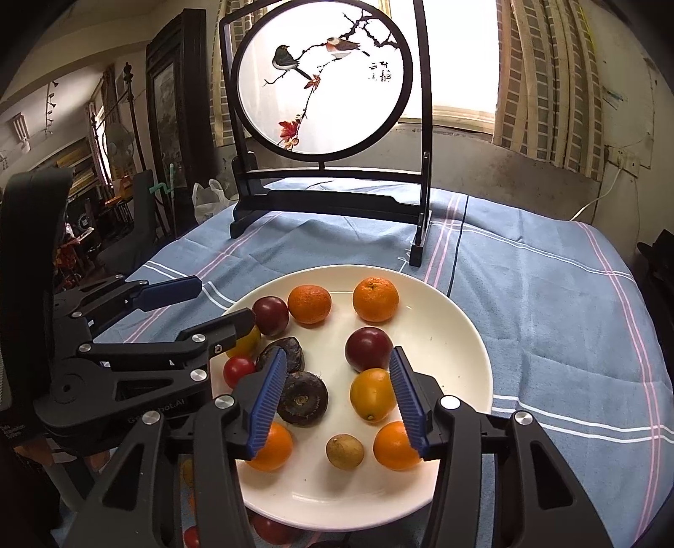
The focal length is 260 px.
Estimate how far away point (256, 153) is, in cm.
122.6
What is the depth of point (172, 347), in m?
0.10
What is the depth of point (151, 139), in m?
1.28
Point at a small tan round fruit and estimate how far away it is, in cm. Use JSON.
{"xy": [345, 452], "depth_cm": 14.5}
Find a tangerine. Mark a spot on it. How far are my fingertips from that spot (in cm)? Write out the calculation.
Where the fingertips would meet: at (340, 358), depth ≈ 12.9 cm
Tangerine: at (375, 295), depth ≈ 24.4 cm
Forward = object depth − fingertip depth = 24.4 − 12.9 = 11.5 cm
Right of the fingertips ≈ 3.4 cm
Down from the fingertips ≈ -2.8 cm
Distance = √(forward² + right² + down²) = √(11.5² + 3.4² + (-2.8)²) = 12.3 cm
